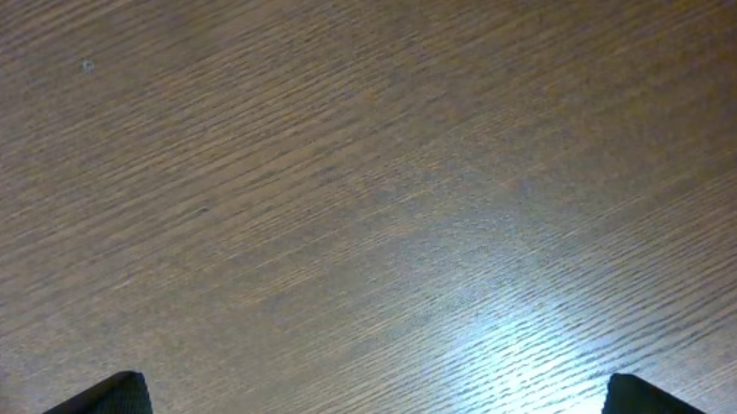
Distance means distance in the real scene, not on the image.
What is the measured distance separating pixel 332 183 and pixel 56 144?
11.9 cm

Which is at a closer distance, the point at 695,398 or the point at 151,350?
the point at 151,350

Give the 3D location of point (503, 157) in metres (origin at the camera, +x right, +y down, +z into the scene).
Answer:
(0.066, -0.024, 0.231)

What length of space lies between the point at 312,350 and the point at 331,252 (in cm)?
5.1

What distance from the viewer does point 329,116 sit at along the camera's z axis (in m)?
0.217

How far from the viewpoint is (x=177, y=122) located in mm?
209

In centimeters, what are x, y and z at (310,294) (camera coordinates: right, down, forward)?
(-2.8, 4.3, 22.9)

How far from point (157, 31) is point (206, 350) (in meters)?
0.145

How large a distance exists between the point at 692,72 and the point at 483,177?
0.120m

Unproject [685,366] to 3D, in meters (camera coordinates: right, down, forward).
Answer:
(0.182, 0.092, 0.266)

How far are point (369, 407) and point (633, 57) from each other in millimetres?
220

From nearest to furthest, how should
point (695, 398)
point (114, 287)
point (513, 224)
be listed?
1. point (114, 287)
2. point (513, 224)
3. point (695, 398)

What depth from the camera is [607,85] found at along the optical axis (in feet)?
0.764

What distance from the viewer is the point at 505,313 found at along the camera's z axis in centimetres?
24.5

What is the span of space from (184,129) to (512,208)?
15.9 cm

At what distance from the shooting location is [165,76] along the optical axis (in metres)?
0.205

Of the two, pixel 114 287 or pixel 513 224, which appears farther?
pixel 513 224

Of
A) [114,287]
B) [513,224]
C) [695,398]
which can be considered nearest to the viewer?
[114,287]

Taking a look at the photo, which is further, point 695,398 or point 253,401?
point 695,398

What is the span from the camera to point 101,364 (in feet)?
0.722

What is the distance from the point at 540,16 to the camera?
22.3cm

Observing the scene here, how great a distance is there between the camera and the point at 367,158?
0.223 m

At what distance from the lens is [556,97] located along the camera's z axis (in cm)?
23.0
